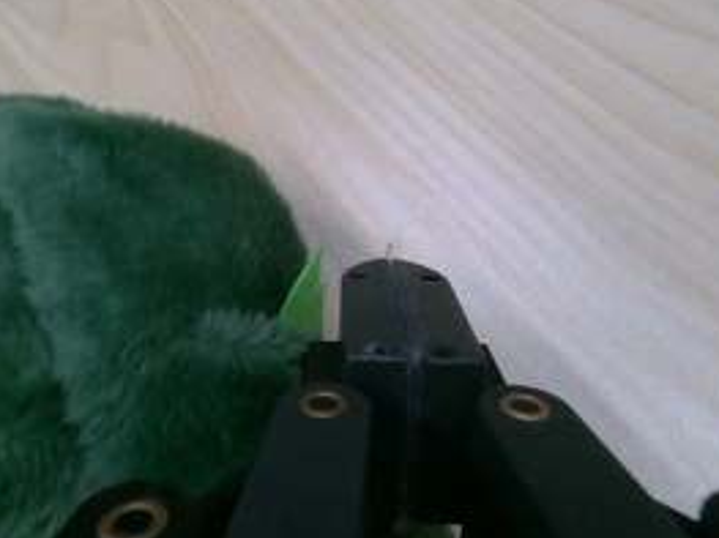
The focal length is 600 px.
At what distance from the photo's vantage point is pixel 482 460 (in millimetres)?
69

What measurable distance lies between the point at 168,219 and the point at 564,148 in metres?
0.101

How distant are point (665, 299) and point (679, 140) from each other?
4.3cm

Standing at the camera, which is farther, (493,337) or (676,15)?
(676,15)

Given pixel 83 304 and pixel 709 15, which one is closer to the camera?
pixel 83 304

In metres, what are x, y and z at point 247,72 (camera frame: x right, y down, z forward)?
(-0.035, -0.061, 0.181)

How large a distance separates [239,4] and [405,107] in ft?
0.241

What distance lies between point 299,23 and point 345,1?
0.054 ft

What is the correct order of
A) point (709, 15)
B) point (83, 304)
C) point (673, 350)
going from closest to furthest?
point (83, 304), point (673, 350), point (709, 15)

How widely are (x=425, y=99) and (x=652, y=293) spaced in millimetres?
77

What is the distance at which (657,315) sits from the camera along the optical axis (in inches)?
5.21

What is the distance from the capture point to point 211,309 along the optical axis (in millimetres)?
102

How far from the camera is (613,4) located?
171mm

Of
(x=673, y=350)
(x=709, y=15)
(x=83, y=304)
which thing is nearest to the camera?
(x=83, y=304)

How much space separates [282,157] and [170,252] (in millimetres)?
69

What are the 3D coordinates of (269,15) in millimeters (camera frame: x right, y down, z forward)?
(-29, -82, 190)

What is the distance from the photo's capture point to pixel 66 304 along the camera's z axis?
9.5 centimetres

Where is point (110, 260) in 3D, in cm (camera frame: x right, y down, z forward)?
(-4.3, -0.1, 9.9)

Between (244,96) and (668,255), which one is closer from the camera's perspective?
(668,255)

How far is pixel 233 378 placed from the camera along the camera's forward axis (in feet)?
0.307

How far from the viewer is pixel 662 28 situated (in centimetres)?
16.5

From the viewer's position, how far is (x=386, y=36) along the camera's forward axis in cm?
17.8

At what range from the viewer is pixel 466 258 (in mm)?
145
